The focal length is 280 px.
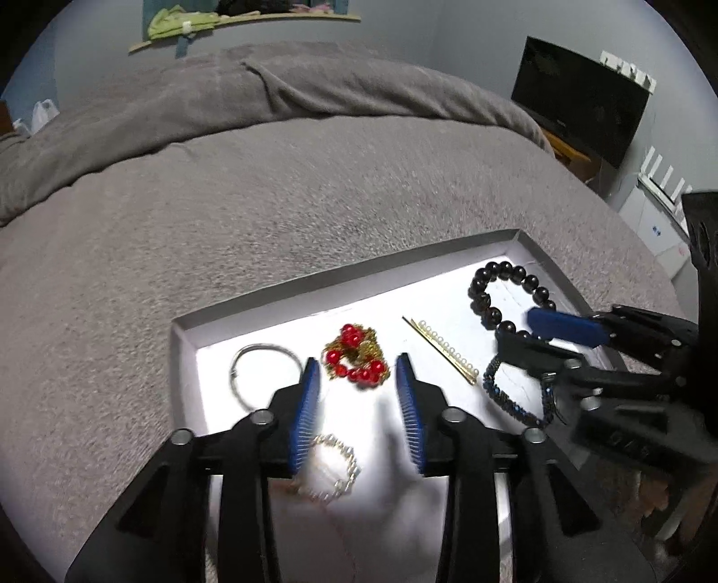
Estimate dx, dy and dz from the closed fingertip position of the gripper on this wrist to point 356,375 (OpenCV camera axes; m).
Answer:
(-0.002, 0.013, 0.031)

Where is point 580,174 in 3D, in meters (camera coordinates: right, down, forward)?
(1.007, -0.555, 0.862)

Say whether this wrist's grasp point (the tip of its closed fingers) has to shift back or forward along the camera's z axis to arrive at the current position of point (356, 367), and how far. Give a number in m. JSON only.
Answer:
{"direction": "forward", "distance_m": 0.034}

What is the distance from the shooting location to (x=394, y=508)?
0.118m

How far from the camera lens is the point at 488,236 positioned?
214 millimetres

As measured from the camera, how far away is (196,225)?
239 mm

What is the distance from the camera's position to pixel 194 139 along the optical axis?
0.372 metres

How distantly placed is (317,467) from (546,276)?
23.8 centimetres

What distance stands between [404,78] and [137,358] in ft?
2.113

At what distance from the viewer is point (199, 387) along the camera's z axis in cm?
14.6

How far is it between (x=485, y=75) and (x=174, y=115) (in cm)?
194.6

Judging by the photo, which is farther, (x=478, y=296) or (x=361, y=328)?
(x=478, y=296)

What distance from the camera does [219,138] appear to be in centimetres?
37.1

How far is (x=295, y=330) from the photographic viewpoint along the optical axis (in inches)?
7.08

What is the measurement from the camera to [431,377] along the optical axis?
169 millimetres

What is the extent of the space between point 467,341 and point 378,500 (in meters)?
0.122

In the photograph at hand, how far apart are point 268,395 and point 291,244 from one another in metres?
0.129

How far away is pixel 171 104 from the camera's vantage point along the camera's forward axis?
33.3 cm

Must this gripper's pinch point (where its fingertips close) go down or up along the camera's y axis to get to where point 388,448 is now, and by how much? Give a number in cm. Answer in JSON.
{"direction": "down", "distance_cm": 5.2}

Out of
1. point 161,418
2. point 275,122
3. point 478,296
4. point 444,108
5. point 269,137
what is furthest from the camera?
point 444,108

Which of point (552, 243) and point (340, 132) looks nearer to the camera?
point (552, 243)

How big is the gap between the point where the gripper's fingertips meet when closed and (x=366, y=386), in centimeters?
3.8

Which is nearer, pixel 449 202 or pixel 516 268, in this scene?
pixel 516 268

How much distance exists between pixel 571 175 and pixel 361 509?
735 mm

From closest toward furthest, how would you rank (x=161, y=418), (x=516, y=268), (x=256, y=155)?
(x=161, y=418) → (x=516, y=268) → (x=256, y=155)

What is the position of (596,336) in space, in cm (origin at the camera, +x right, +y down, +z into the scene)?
(12.4, 2.1, 10.4)

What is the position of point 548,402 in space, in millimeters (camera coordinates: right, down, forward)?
(136, 77, 154)
